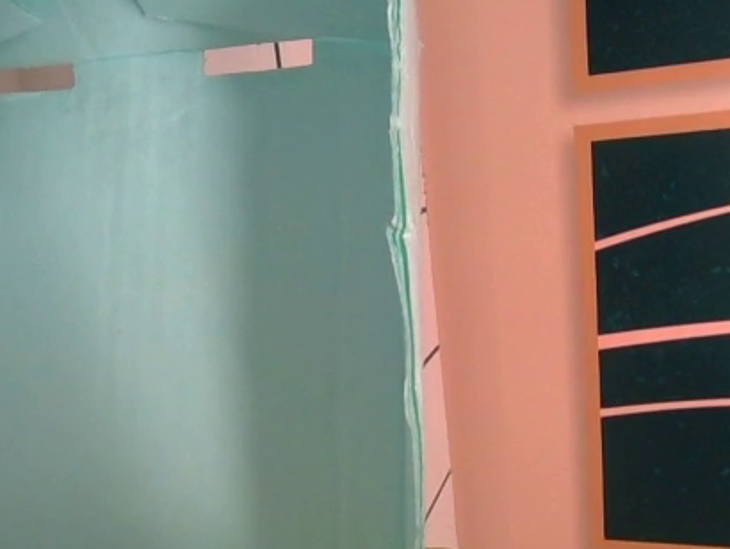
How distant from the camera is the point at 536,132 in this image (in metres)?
0.495

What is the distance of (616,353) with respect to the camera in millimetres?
504

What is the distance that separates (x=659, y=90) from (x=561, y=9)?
0.276 ft

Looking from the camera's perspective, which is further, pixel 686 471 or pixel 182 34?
pixel 686 471

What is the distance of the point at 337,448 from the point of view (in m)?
0.133

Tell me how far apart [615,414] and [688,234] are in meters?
0.142

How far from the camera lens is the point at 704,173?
1.522 ft

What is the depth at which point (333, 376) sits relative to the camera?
0.136 m

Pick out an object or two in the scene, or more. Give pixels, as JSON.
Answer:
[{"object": "paper box", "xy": [132, 343]}]

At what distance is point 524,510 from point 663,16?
373 millimetres

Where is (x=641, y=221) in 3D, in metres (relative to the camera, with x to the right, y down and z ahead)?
(0.192, -0.036, 0.483)

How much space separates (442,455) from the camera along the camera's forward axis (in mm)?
525

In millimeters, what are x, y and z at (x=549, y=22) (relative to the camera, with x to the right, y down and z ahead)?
(124, -168, 479)

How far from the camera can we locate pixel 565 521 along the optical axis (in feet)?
1.775

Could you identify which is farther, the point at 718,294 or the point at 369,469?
the point at 718,294

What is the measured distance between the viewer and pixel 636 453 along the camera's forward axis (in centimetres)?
51.3

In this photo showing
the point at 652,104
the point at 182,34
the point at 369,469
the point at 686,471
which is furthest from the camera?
the point at 686,471

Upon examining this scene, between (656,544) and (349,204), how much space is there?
49.6cm
